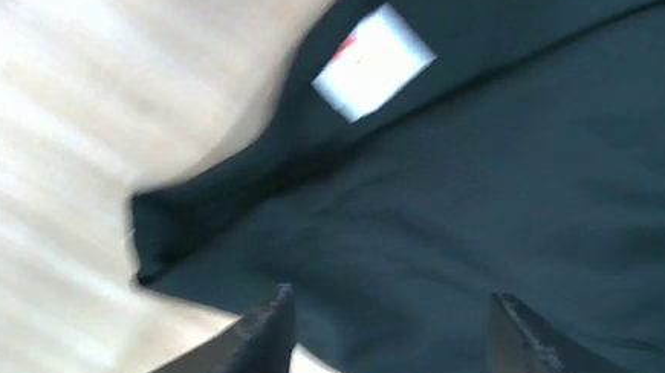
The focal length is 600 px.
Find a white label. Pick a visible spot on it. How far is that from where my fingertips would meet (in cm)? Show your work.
Where the fingertips would meet: at (394, 301), depth ≈ 14.9 cm
White label: at (381, 55), depth ≈ 21.8 cm
Forward = object depth − fingertip depth = 21.8 − 14.9 = 6.9 cm
Right of the fingertips ≈ -0.6 cm
Down from the fingertips ≈ -8.1 cm
Total distance = √(forward² + right² + down²) = √(6.9² + (-0.6)² + (-8.1)²) = 10.7 cm
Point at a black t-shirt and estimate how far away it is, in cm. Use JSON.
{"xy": [642, 136], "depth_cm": 23.5}
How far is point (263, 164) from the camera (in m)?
0.230
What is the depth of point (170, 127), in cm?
22.4
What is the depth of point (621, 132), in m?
0.234
